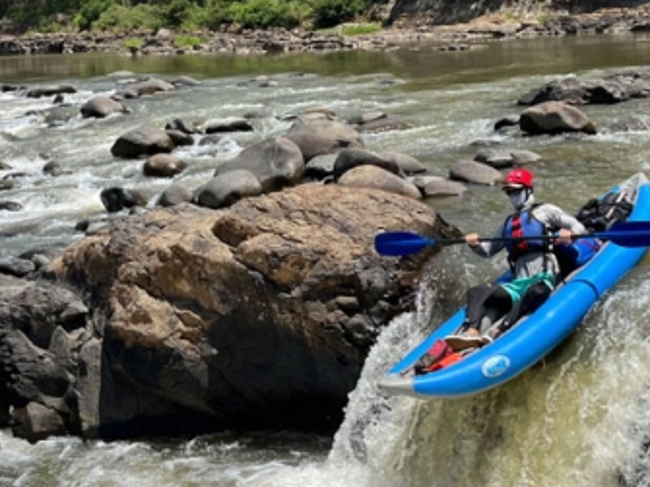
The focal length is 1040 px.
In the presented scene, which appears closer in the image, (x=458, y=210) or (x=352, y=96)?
(x=458, y=210)

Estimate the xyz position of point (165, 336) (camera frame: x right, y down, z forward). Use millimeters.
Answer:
(-1192, 701, 8003)

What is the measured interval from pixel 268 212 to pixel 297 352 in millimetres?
1204

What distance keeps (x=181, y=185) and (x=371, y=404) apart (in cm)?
622

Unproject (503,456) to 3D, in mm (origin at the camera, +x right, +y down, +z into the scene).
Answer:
(1107, 1319, 6424)

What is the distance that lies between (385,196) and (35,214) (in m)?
5.67

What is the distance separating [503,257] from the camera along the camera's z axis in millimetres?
8145

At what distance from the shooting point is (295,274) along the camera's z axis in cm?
785

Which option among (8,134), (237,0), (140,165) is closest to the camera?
(140,165)

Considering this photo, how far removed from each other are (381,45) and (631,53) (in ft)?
40.5

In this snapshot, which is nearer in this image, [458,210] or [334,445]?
[334,445]

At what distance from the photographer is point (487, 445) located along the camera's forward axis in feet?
21.4

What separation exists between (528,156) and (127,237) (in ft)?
18.2

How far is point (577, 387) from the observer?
6417mm

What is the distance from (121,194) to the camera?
12.3 m

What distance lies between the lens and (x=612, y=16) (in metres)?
32.3

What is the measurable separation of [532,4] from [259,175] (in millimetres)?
27318

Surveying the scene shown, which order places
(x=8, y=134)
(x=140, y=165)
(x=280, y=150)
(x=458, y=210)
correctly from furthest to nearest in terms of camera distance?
(x=8, y=134), (x=140, y=165), (x=280, y=150), (x=458, y=210)

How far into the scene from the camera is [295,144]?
12.9 meters

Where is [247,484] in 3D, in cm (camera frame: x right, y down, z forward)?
(-50, 159, 698)

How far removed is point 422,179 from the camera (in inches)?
444

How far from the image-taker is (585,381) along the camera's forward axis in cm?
642

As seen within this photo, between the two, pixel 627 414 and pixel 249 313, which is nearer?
pixel 627 414
